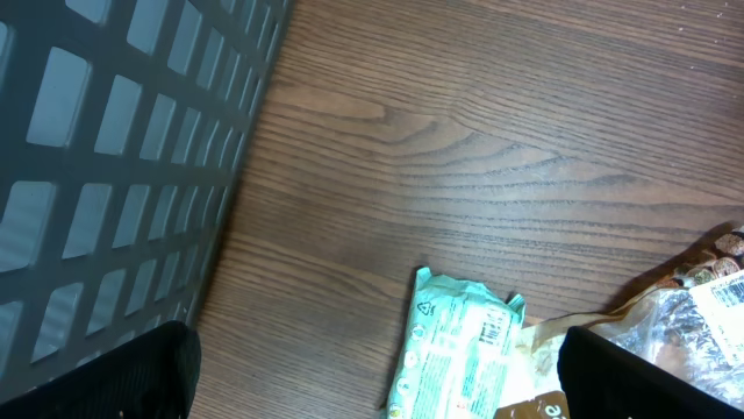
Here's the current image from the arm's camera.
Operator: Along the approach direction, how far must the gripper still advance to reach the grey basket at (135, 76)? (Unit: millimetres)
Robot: 67 mm
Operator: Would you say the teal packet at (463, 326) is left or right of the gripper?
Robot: right
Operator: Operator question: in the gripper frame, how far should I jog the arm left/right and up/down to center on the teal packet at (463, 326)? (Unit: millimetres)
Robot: right: 62 mm and down: 112 mm
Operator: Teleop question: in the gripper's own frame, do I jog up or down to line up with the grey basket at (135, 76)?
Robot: up
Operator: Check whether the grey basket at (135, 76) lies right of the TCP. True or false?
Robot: false
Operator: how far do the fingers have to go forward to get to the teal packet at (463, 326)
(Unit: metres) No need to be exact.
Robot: 0.13 m
